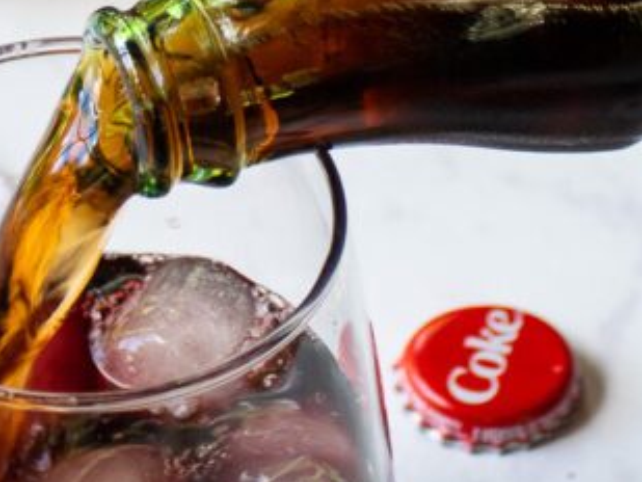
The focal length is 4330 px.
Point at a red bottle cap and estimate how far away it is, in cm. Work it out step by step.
Pixel: (491, 379)
Edges: (397, 366), (578, 389)
Span in pixels = sqrt((578 - 397)**2 + (389 - 366)**2) = 182 px
Physical span ~ 3.1 cm
Depth = focal length * physical span / span in pixels = 4330 * 3.1 / 182 = 73.8 cm
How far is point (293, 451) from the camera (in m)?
0.629
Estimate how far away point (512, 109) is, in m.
0.655
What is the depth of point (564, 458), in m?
0.744
